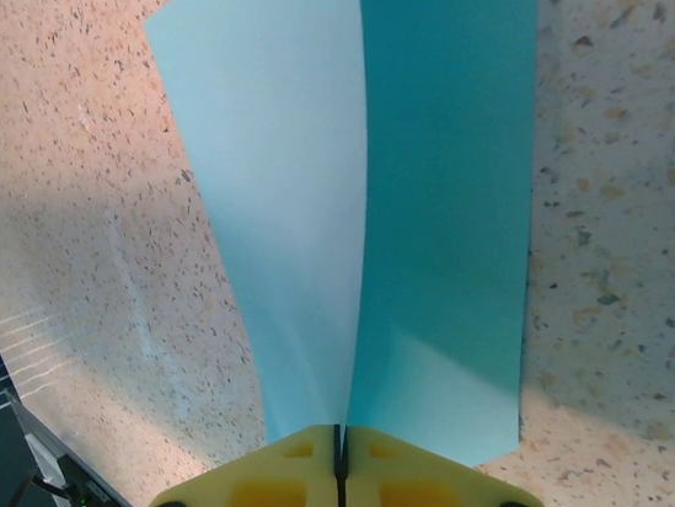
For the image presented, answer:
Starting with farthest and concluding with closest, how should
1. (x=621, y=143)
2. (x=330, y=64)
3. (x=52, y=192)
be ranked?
1. (x=52, y=192)
2. (x=330, y=64)
3. (x=621, y=143)

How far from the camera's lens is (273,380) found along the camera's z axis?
6.52 inches

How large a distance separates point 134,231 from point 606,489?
0.18 m

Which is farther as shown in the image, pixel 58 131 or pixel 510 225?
pixel 58 131

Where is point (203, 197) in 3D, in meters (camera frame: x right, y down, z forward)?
(-0.044, -0.018, 0.157)

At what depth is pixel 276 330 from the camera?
154 millimetres

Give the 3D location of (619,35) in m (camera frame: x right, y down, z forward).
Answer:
(0.041, -0.032, 0.071)

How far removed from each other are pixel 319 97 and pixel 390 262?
0.04 metres

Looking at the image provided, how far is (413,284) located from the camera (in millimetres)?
106

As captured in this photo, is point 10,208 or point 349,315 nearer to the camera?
point 349,315

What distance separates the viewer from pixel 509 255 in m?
0.09

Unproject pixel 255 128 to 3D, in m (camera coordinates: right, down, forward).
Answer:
(-0.022, -0.033, 0.128)

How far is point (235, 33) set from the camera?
0.400ft

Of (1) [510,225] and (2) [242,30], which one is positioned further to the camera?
(2) [242,30]

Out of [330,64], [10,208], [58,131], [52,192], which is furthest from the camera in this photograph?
[10,208]

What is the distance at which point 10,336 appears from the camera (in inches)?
18.83

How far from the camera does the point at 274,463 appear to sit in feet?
0.24

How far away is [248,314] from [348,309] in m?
0.05

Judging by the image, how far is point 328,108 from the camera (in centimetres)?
10.9

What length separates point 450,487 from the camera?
0.07 meters

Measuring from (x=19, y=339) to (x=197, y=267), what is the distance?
0.39m

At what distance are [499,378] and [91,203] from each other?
198mm

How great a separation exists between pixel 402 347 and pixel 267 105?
0.225 ft
